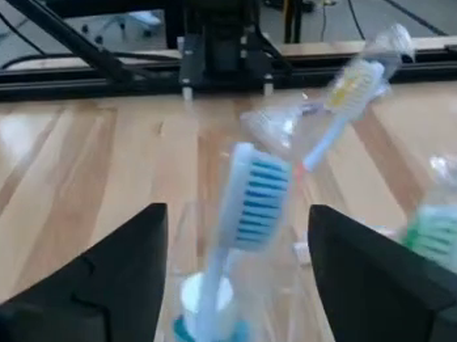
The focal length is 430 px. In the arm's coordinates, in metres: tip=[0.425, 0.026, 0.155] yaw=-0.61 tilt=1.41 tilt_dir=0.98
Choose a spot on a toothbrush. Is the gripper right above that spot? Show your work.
Toothbrush: pixel (259, 172)
Going straight down, the gripper lands at: (239, 220)
Gap right in the picture: about 0.006 m
Gap up in the picture: about 0.005 m
Picture right, in the arm's axes = (cos(yaw), sin(yaw)) = (cos(-0.61), sin(-0.61)) = (0.820, -0.573)
Picture up, in the arm's axes = (-sin(yaw), cos(yaw)) = (0.573, 0.820)
Move = gap right * picture right + gap up * picture up = 0.006 * (0.820, -0.573) + 0.005 * (0.573, 0.820) = (0.008, 0.001) m
Target = tip + move = (0.425, 0.026) + (0.008, 0.001) = (0.433, 0.027) m
Distance to move = sqrt(0.008^2 + 0.001^2) = 0.008 m
Lined up (within 0.02 m)? 0.008 < 0.02, so yes
